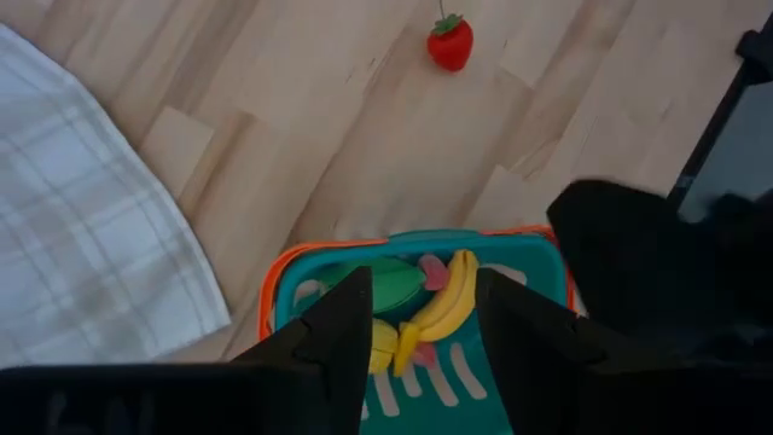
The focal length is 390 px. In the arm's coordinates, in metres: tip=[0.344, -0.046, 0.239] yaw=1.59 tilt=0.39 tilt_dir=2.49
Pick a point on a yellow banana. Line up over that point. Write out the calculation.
Yellow banana: pixel (446, 306)
Spot straight below the gripper: (347, 240)
Error right in the picture ≈ 0.097 m
Error up in the picture ≈ -0.067 m
Picture right, in the arm's axes = (cos(yaw), sin(yaw)) = (cos(1.59), sin(1.59)) = (-0.019, 1.000)
Picture up, in the arm's axes = (-sin(yaw), cos(yaw)) = (-1.000, -0.019)
Move = error right × picture right + error up × picture up = 0.097 × (-0.019, 1.000) + (-0.067) × (-1.000, -0.019) = (0.065, 0.098) m
Goal = tip + move = (0.344, -0.046) + (0.065, 0.098) = (0.409, 0.052) m
Length of the move = √(0.065² + 0.098²) = 0.118 m
Lined up before moving (within 0.02 m)? 0.118 ≥ 0.02, so no
